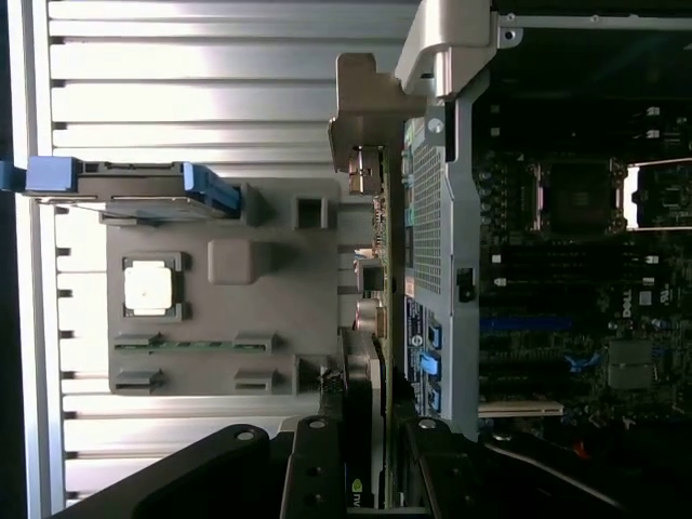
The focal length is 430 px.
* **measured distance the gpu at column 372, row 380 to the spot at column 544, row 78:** 0.317 meters.
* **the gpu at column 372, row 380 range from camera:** 0.135 meters.
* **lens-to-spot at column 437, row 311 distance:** 0.282 meters.
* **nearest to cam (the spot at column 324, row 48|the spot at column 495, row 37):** The spot at column 495, row 37.
